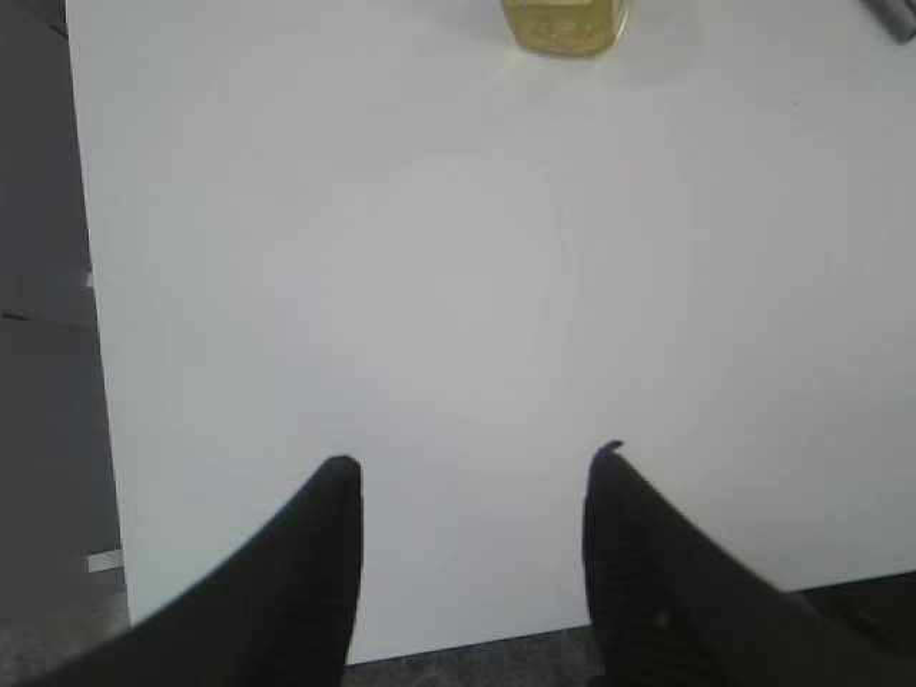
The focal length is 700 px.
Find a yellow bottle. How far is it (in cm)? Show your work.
Position in the image: (561, 27)
Edges: (513, 28), (621, 28)
Size in the image = 621 - 513 = 108 px
Physical size ~ 5.6 cm
Distance = focal length * physical size / size in the image = 700 * 5.6 / 108 = 36.3 cm
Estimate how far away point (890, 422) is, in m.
0.32
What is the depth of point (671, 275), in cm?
35.1
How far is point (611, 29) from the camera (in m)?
0.36
